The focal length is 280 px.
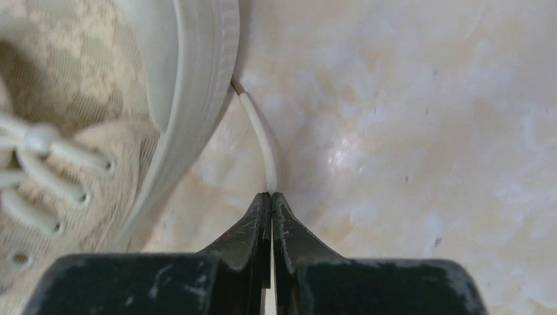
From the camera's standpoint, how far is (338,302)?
0.030 metres

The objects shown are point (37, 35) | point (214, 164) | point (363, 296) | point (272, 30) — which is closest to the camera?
point (363, 296)

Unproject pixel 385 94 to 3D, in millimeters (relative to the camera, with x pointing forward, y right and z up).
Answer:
(137, 52, 32)

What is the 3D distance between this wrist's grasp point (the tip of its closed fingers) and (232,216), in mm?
29

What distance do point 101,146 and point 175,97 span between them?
3.2cm

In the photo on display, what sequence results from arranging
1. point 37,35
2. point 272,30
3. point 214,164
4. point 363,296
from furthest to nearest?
1. point 214,164
2. point 272,30
3. point 37,35
4. point 363,296

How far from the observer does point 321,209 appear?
158 millimetres

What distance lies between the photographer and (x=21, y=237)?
0.338ft

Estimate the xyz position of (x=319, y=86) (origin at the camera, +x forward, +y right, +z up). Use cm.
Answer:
(13.8, 2.0, 3.5)

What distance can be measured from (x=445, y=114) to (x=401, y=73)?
30 mm

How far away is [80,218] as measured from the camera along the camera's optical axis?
0.348 feet

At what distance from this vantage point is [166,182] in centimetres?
12.3

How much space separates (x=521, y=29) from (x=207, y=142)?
155mm

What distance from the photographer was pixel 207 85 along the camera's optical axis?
0.353 ft

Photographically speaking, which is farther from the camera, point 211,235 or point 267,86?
point 211,235

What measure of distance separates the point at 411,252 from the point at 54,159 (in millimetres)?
177

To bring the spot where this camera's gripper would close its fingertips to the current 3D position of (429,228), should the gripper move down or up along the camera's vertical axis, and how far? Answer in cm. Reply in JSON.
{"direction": "down", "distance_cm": 1.8}

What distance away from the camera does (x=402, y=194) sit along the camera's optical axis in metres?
0.153

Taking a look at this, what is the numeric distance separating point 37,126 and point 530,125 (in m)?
0.209

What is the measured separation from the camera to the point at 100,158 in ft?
0.328

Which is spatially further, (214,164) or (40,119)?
(214,164)

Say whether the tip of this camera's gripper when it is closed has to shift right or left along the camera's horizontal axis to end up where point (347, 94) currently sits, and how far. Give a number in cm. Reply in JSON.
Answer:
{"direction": "right", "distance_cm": 3.8}

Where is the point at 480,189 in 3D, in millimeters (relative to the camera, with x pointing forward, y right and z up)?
(150, 107, -16)

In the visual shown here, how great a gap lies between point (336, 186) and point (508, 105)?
91 mm

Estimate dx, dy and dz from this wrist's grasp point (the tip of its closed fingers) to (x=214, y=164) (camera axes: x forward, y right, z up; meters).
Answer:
(0.004, -0.031, 0.018)

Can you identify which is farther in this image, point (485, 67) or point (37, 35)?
point (485, 67)

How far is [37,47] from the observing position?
102 millimetres
